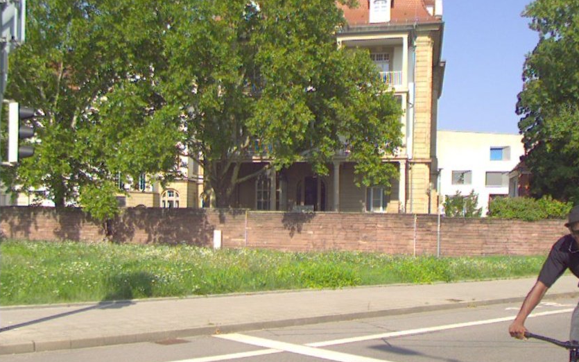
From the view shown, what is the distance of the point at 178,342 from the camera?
372 inches

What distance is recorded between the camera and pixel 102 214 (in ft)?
125

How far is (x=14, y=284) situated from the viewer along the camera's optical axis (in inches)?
489

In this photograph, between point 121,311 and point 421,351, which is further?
point 121,311

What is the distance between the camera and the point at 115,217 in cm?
4042

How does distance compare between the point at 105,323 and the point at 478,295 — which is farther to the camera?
the point at 478,295

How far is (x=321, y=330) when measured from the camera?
436 inches

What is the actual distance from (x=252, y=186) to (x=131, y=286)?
127 feet

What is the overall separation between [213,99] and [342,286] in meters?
18.4

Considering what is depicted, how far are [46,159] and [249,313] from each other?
2909 cm

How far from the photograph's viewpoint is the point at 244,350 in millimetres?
8811

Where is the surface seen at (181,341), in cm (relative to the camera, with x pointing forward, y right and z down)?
(955, -153, 218)

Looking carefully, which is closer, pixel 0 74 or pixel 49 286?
pixel 0 74

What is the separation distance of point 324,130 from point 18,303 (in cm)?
2770

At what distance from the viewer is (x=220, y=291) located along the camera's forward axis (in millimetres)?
14485

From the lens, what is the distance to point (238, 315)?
11611mm

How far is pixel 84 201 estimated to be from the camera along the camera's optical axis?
1559 inches

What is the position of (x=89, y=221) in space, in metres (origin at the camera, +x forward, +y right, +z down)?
(40.87, -12.17, 2.36)

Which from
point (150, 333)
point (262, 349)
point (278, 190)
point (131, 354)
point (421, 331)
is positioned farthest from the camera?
point (278, 190)

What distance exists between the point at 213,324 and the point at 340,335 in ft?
6.54

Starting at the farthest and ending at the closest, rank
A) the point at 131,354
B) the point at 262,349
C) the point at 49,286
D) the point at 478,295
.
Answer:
the point at 478,295 → the point at 49,286 → the point at 262,349 → the point at 131,354

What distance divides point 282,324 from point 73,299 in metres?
3.91

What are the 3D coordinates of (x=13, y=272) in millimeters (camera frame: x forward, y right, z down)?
(13589, -5637, 1786)
